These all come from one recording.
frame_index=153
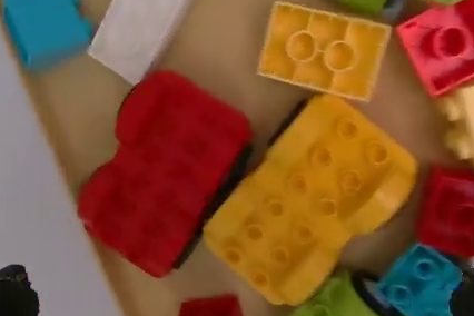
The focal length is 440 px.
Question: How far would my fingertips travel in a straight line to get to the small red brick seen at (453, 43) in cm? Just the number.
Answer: 13.7

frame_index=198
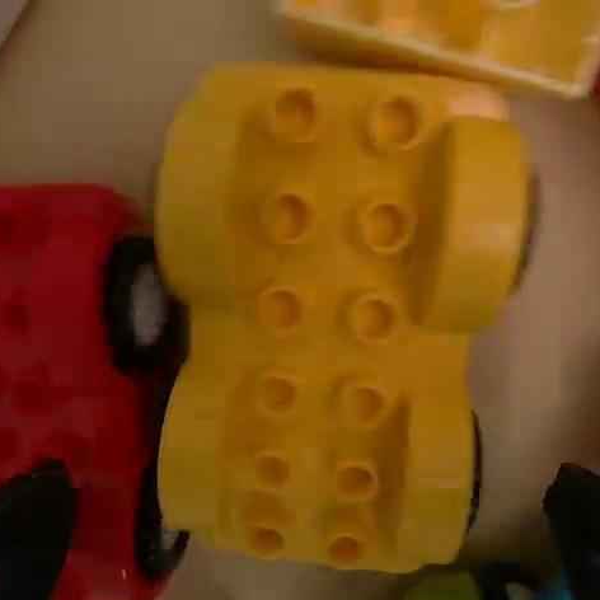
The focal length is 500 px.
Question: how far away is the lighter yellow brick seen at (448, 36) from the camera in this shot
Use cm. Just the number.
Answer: 7.7

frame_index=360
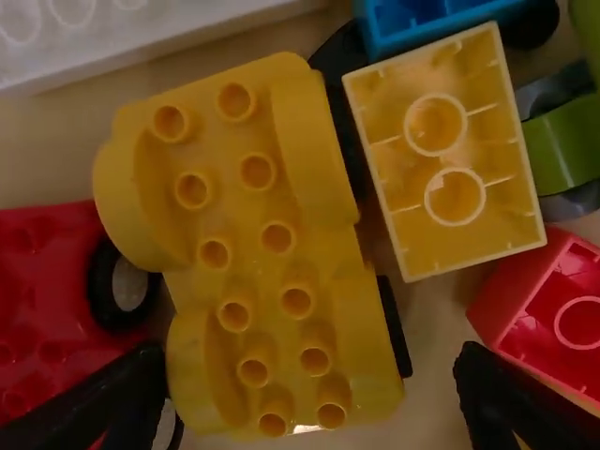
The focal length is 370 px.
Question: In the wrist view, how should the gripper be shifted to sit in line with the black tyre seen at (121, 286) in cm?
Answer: left: 5.3, then up: 1.3

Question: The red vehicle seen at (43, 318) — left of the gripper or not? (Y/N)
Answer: Y.

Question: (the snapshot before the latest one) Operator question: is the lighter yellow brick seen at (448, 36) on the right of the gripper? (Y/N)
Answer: Y.

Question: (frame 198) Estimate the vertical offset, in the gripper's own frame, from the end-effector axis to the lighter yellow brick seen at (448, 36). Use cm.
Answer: up: 7.7

